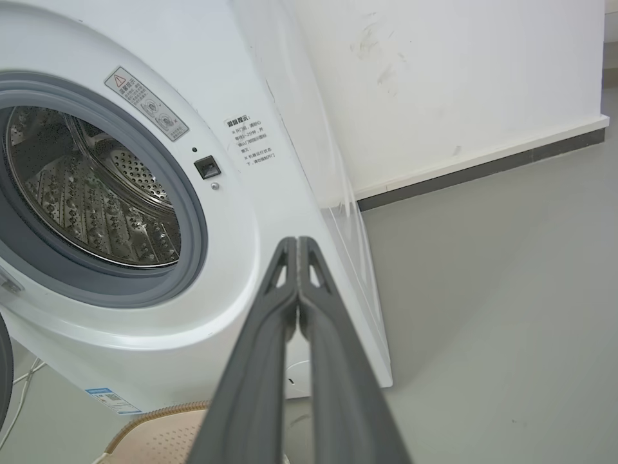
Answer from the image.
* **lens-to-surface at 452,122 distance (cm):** 84.9
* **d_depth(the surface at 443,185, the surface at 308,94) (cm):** 43.2
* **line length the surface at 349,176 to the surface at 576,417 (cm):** 71.8
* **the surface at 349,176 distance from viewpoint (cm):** 96.3
